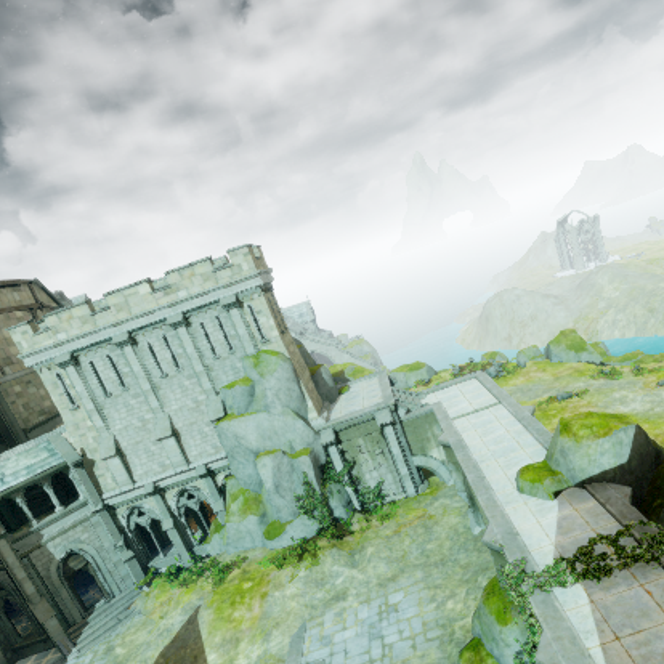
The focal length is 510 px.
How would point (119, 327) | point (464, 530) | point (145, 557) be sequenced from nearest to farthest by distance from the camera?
point (464, 530)
point (119, 327)
point (145, 557)

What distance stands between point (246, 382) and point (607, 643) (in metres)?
22.4

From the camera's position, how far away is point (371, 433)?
30.0m

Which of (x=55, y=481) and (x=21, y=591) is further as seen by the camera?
(x=55, y=481)

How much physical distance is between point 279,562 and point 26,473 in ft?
48.5

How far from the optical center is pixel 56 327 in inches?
1195

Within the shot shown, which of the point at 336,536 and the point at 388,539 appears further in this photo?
the point at 336,536

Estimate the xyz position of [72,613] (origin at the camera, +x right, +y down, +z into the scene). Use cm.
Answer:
(-1451, 1609, 2958)

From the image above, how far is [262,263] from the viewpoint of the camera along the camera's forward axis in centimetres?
3165

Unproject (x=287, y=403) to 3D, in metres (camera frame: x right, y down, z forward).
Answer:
(-2.37, 4.20, 29.38)

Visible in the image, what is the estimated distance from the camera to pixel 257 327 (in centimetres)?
3004

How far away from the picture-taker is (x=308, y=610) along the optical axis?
23425 millimetres

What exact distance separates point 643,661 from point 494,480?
384 inches

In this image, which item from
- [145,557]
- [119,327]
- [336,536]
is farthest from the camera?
[145,557]

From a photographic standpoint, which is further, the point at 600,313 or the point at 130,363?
the point at 600,313

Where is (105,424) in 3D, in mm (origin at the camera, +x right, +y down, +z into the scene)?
(-12868, 5527, 31026)

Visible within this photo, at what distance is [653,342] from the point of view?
201 ft

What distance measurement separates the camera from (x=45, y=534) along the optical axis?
2970 cm

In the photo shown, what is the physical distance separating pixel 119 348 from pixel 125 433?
16.3 feet

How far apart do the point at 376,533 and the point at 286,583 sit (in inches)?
223

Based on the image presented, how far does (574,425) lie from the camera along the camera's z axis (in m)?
17.2

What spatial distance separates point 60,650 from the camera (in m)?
28.0

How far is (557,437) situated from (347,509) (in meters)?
14.9
